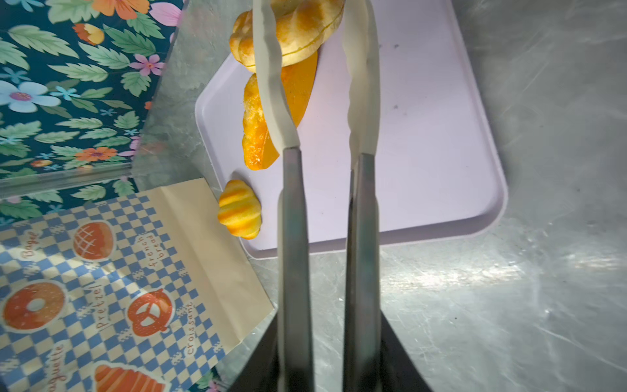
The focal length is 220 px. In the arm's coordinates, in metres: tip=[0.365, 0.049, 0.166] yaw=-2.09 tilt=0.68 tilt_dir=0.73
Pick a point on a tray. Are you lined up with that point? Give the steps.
Tray: pixel (441, 180)
Where the gripper would land if lowered vertically: (421, 210)
Offset right in the picture: about 0.013 m
Offset up in the picture: about 0.029 m
Picture right, in the arm's axes = (cos(yaw), sin(yaw)) = (cos(-2.09), sin(-2.09)) = (-0.496, -0.868)
Picture up, in the arm's axes = (-sin(yaw), cos(yaw)) = (0.868, -0.496)
Move = offset right * picture right + offset up * picture up = 0.013 * (-0.496, -0.868) + 0.029 * (0.868, -0.496) = (0.019, -0.026) m
Goal = tip + move = (0.365, 0.049) + (0.019, -0.026) = (0.384, 0.023) m
Length of the move = sqrt(0.019^2 + (-0.026)^2) = 0.032 m
Lined up (within 0.02 m)? 0.032 >= 0.02, so no
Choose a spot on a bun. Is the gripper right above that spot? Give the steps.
Bun: pixel (308, 19)
Where the gripper would land if lowered vertically: (421, 210)
Offset right in the picture: about -0.076 m
Offset up in the picture: about 0.143 m
Picture right, in the arm's axes = (cos(yaw), sin(yaw)) = (cos(-2.09), sin(-2.09)) = (-0.496, -0.868)
Picture up, in the arm's axes = (-sin(yaw), cos(yaw)) = (0.868, -0.496)
Move = offset right * picture right + offset up * picture up = -0.076 * (-0.496, -0.868) + 0.143 * (0.868, -0.496) = (0.162, -0.005) m
Goal = tip + move = (0.365, 0.049) + (0.162, -0.005) = (0.527, 0.044) m
Length of the move = sqrt(0.162^2 + (-0.005)^2) = 0.162 m
Lined up (within 0.02 m)? 0.162 >= 0.02, so no
